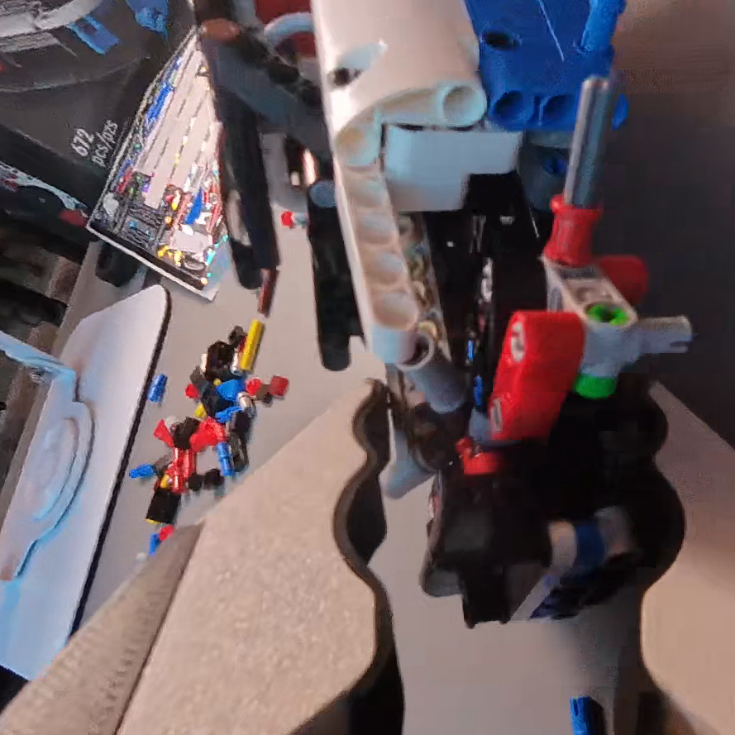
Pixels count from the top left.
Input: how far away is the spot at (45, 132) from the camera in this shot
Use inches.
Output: 20.9 in.
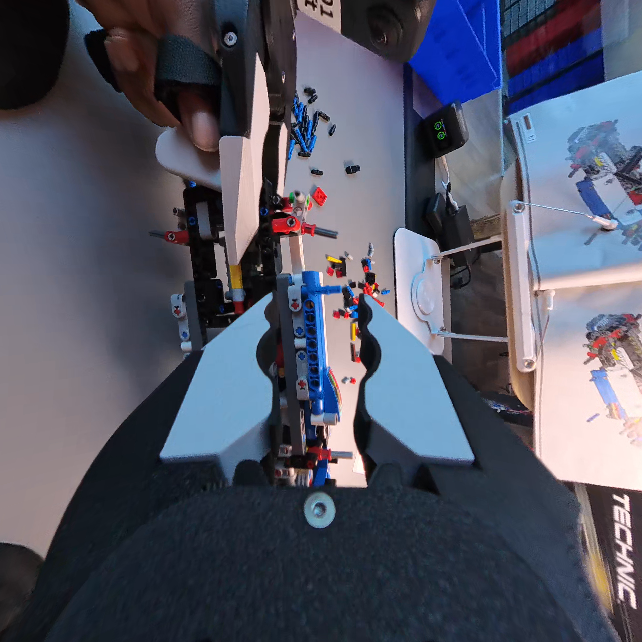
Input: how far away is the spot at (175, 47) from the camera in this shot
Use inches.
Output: 4.9 in.
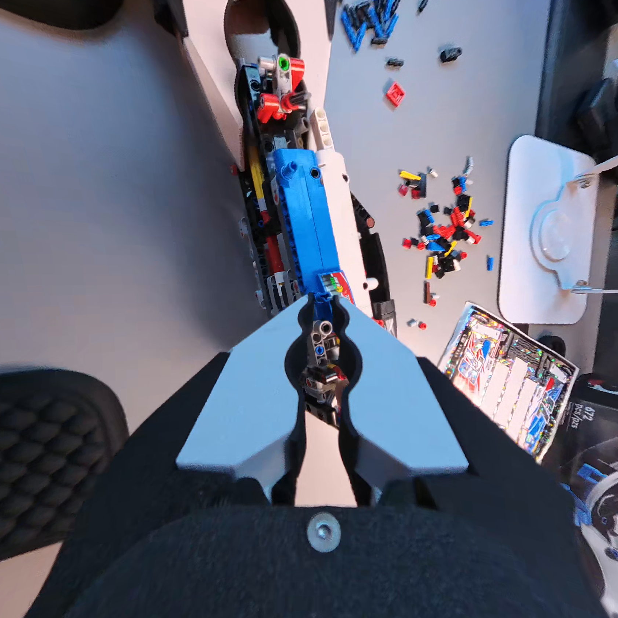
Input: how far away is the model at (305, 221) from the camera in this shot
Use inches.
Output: 6.3 in.
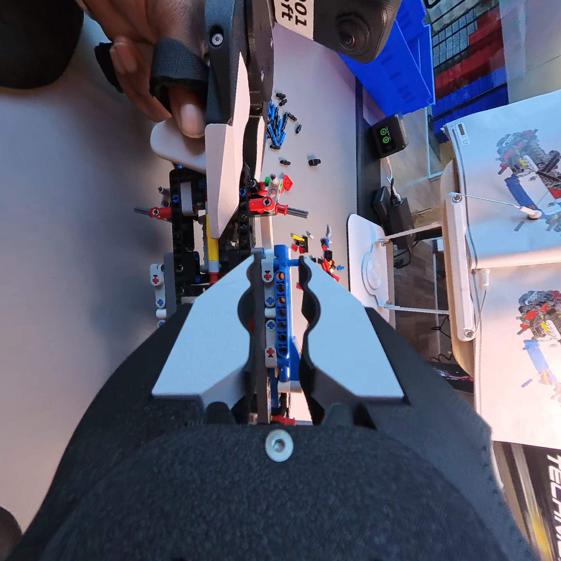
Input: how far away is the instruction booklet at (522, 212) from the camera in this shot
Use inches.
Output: 12.3 in.
